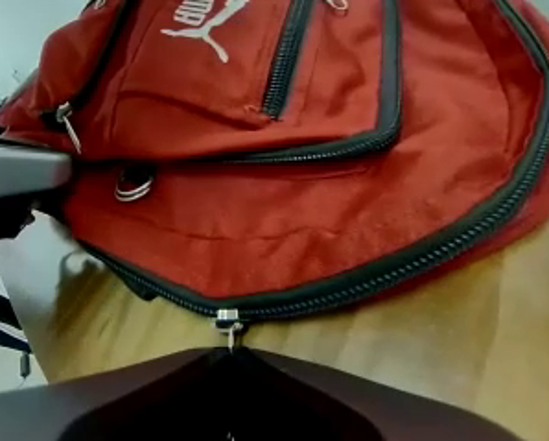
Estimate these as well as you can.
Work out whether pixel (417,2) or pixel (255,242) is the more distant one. pixel (417,2)
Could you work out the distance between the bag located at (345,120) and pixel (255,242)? 3.4 in
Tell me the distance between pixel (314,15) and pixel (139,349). 9.8 in
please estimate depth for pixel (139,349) 5.8 in
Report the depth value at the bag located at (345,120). 6.1 in
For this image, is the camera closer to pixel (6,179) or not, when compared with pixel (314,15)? yes
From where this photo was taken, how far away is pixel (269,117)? 6.2 in
